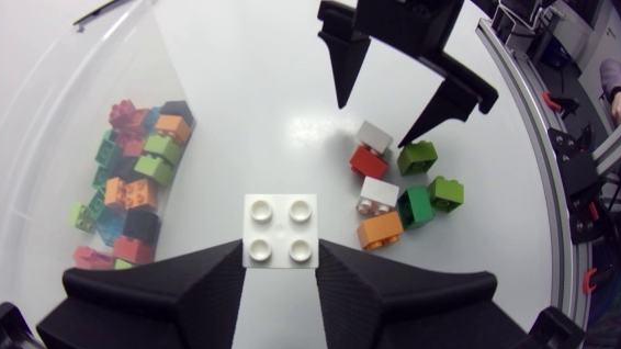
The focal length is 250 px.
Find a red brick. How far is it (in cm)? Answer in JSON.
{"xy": [368, 162], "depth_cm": 20.9}
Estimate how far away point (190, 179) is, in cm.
26.6
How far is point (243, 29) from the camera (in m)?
0.380
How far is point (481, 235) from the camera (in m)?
0.191
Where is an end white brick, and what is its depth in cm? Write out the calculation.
Pixel: (374, 134)
Endpoints: (359, 128), (388, 147)
Apparent span = √((388 − 359)² + (147 − 128)²) = 35 px
Physical span ≈ 3.2 cm
Depth = focal length × physical span ÷ apparent span = 250 × 3.2 ÷ 35 = 22.9 cm
